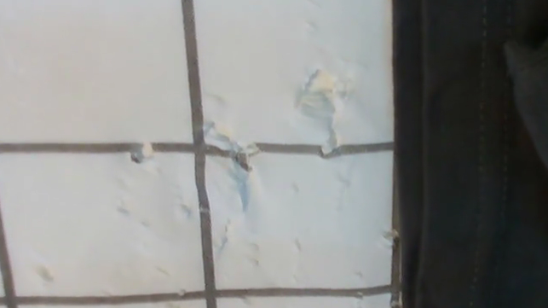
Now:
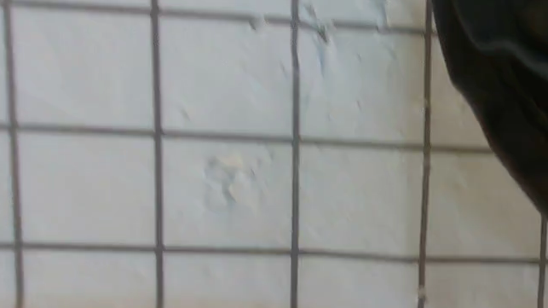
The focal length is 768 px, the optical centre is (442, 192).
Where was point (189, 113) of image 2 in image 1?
[51, 272]
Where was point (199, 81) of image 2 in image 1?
[60, 229]
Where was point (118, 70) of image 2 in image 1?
out of view
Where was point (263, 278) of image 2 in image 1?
out of view
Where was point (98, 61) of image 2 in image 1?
out of view
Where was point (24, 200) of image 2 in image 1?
out of view
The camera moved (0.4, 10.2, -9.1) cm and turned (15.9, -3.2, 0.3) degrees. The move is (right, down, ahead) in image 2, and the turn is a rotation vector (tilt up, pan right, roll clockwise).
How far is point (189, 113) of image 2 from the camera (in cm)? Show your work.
Same point in image 1: (51, 272)
Lens distortion: small
Without the rotation = (51, 272) rotated by (-15.9, 3.2, -0.3) degrees = (80, 497)
Shift in y = 497 - 113 = 384 px
Pixels from centre = 497 - 192 = 305 px
Depth = (focal length · move down - pixels from centre · move ahead) / shift = (768 · 10.2 - 305 · (-9.1)) / 384 = (7833.6 - (-2775.5)) / 384 = 10609.1 / 384 = 27.6 cm
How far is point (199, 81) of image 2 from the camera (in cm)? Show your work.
Same point in image 1: (60, 229)
Lens distortion: small
Without the rotation = (60, 229) rotated by (-15.9, 3.2, -0.3) degrees = (94, 449)
Shift in y = 449 - 81 = 368 px
Pixels from centre = 449 - 192 = 257 px
Depth = (focal length · move down - pixels from centre · move ahead) / shift = (768 · 10.2 - 257 · (-9.1)) / 368 = (7833.6 - (-2338.7)) / 368 = 10172.3 / 368 = 27.6 cm
